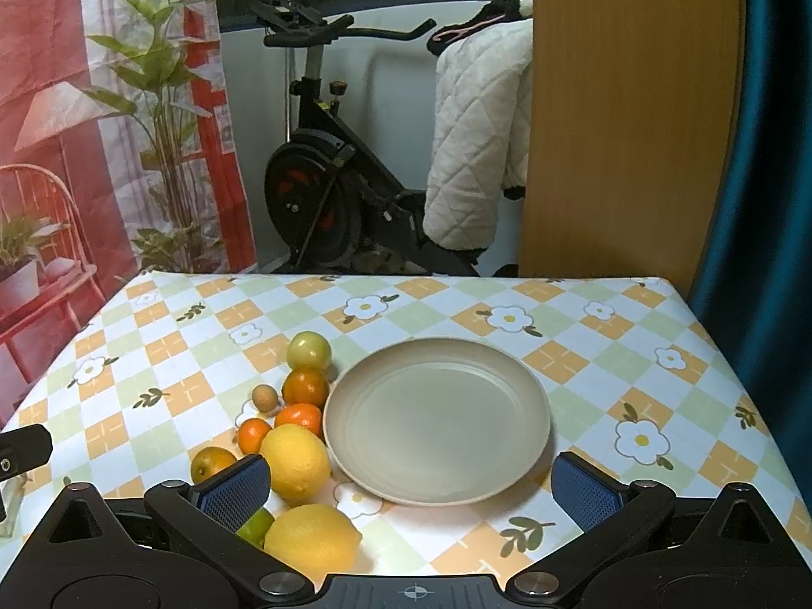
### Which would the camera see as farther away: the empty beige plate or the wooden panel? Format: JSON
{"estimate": "wooden panel"}

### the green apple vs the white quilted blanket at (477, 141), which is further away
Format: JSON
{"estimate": "white quilted blanket"}

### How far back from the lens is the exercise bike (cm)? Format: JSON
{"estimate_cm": 124.3}

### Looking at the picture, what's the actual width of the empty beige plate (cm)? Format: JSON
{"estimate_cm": 19.4}

